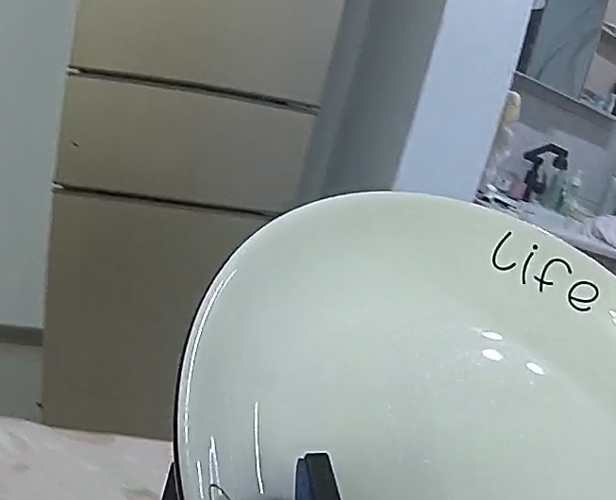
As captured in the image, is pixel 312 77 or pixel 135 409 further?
pixel 135 409

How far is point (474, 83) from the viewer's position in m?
1.362

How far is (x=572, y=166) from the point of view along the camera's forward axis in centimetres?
200.1

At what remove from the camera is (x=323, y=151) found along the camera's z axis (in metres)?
1.815

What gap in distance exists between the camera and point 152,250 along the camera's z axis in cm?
122.8

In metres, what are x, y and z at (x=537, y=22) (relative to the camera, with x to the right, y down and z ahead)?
(0.792, -0.795, 1.777)

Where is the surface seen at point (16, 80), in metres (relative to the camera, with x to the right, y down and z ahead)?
(-0.817, -0.511, 1.468)

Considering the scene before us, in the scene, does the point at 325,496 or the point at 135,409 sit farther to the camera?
the point at 135,409

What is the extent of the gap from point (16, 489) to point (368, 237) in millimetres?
357

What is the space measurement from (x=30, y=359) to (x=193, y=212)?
0.908m

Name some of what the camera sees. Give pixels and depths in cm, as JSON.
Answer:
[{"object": "raised plate", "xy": [478, 443], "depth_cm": 17.5}]

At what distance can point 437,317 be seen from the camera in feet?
0.663

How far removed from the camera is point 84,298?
1229mm

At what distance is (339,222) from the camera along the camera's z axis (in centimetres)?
19.6

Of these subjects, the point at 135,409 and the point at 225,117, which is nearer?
the point at 225,117

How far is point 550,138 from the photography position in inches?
77.52

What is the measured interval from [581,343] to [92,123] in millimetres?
1076

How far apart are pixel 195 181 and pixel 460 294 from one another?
41.19 inches
